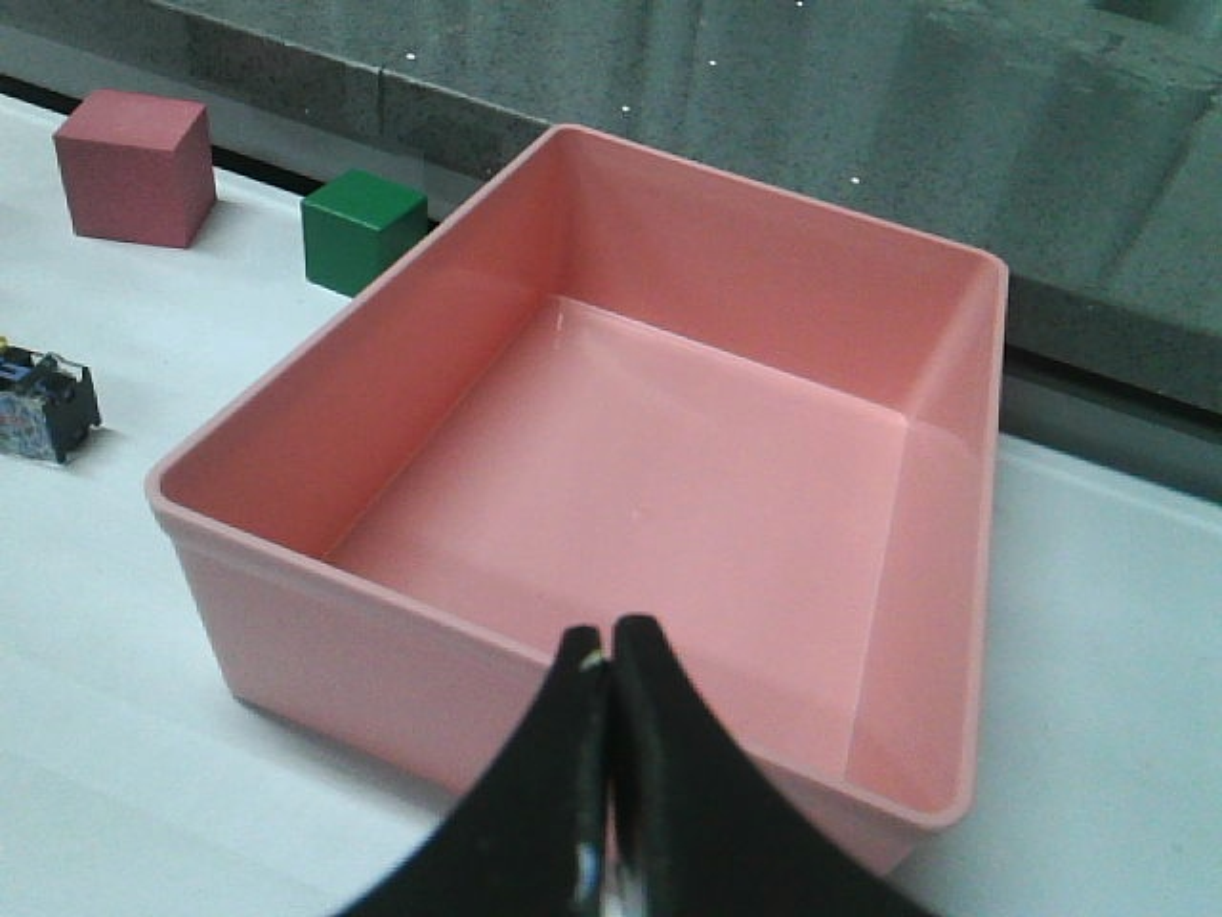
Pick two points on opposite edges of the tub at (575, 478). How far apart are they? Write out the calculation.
Real span ≈ 24.5 cm
Edges: (233, 406), (987, 547)
Span in the image = √((987 - 233)² + (547 - 406)²) = 767 px
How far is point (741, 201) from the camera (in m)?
0.476
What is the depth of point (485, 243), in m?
0.433
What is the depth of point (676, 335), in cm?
53.5
